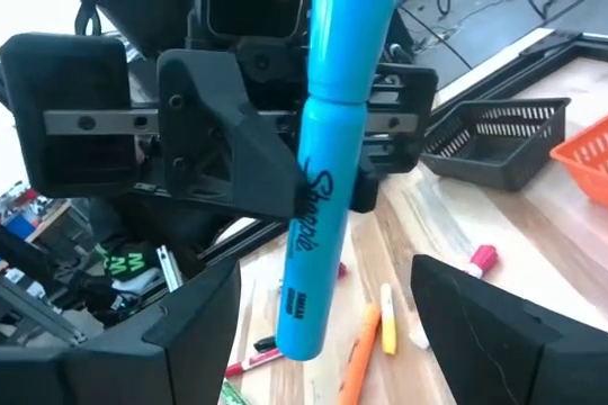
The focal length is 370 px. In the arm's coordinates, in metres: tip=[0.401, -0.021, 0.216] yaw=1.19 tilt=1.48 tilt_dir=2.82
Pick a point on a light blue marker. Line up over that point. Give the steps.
Light blue marker: pixel (350, 21)
Going straight down, the gripper lands at: (325, 267)
Offset right in the image ≈ 0.037 m
Offset up in the image ≈ 0.002 m
Image right, in the arm's axes = (cos(yaw), sin(yaw)) = (cos(1.19), sin(1.19)) = (0.372, 0.928)
Image up, in the arm's axes = (-sin(yaw), cos(yaw)) = (-0.928, 0.372)
Move = offset right × image right + offset up × image up = 0.037 × (0.372, 0.928) + 0.002 × (-0.928, 0.372) = (0.012, 0.035) m
New position = tip + move = (0.401, -0.021) + (0.012, 0.035) = (0.413, 0.014) m
Distance to move = √(0.012² + 0.035²) = 0.037 m
Already lined up (within 0.02 m)? 0.037 ≥ 0.02, so no
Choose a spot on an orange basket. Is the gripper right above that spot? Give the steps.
Orange basket: pixel (602, 156)
Going straight down, the gripper lands at: (325, 267)
Offset right in the image ≈ 0.212 m
Offset up in the image ≈ 0.230 m
Image right, in the arm's axes = (cos(yaw), sin(yaw)) = (cos(1.19), sin(1.19)) = (0.372, 0.928)
Image up, in the arm's axes = (-sin(yaw), cos(yaw)) = (-0.928, 0.372)
Move = offset right × image right + offset up × image up = 0.212 × (0.372, 0.928) + 0.230 × (-0.928, 0.372) = (-0.135, 0.282) m
New position = tip + move = (0.401, -0.021) + (-0.135, 0.282) = (0.266, 0.261) m
Distance to move = √((-0.135)² + 0.282²) = 0.313 m
Lined up (within 0.02 m)? 0.313 ≥ 0.02, so no
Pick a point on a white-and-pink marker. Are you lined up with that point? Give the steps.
White-and-pink marker: pixel (485, 258)
Going straight down, the gripper lands at: (325, 267)
Offset right in the image ≈ 0.077 m
Offset up in the image ≈ 0.198 m
Image right, in the arm's axes = (cos(yaw), sin(yaw)) = (cos(1.19), sin(1.19)) = (0.372, 0.928)
Image up, in the arm's axes = (-sin(yaw), cos(yaw)) = (-0.928, 0.372)
Move = offset right × image right + offset up × image up = 0.077 × (0.372, 0.928) + 0.198 × (-0.928, 0.372) = (-0.155, 0.145) m
New position = tip + move = (0.401, -0.021) + (-0.155, 0.145) = (0.246, 0.124) m
Distance to move = √((-0.155)² + 0.145²) = 0.212 m
Lined up (within 0.02 m)? 0.212 ≥ 0.02, so no
